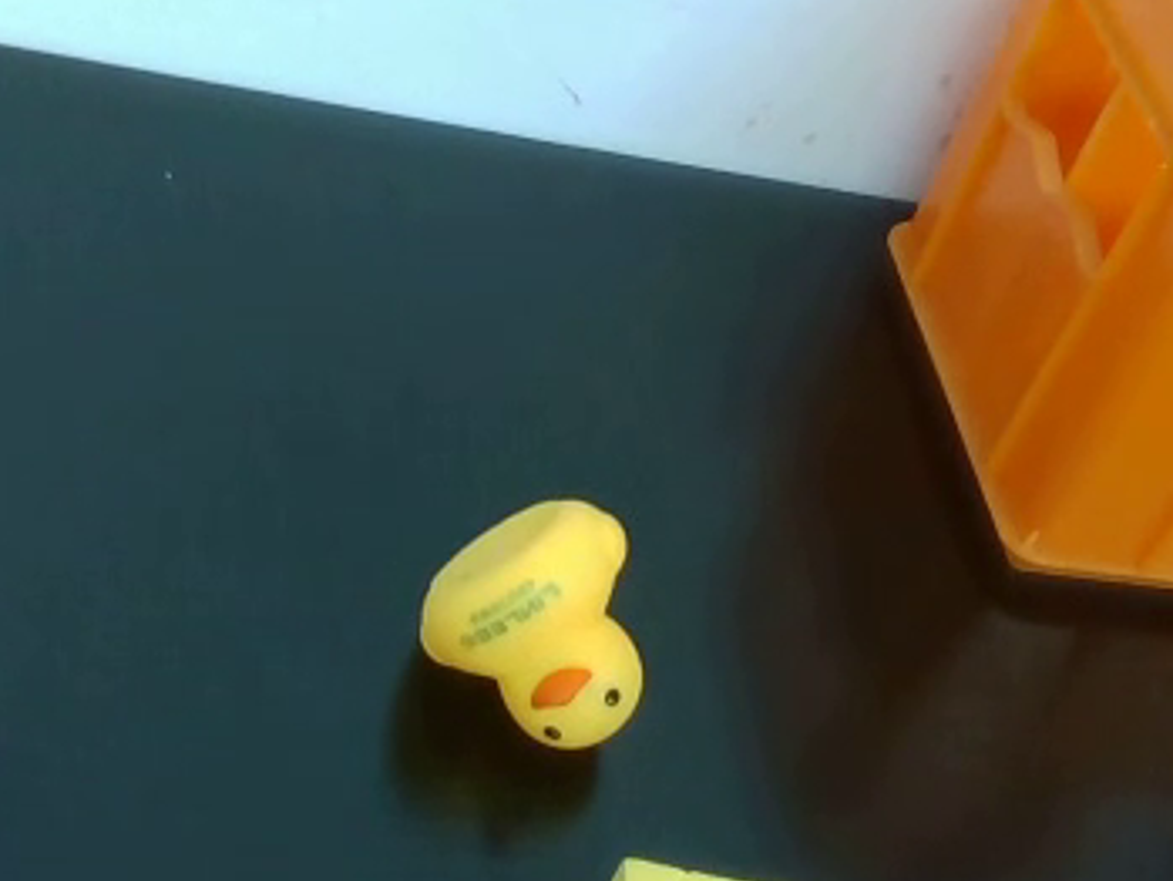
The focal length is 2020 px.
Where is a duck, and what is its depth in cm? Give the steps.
Position in the image: (515, 610)
Endpoints: (469, 545), (641, 680)
Size in pixels = sqrt((641 - 469)**2 + (680 - 545)**2) = 219 px
Real size ~ 4.8 cm
Distance from the camera = focal length * real size / size in pixels = 2020 * 4.8 / 219 = 44.3 cm
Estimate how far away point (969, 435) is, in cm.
55.7
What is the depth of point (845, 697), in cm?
48.2
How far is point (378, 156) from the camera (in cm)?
60.0
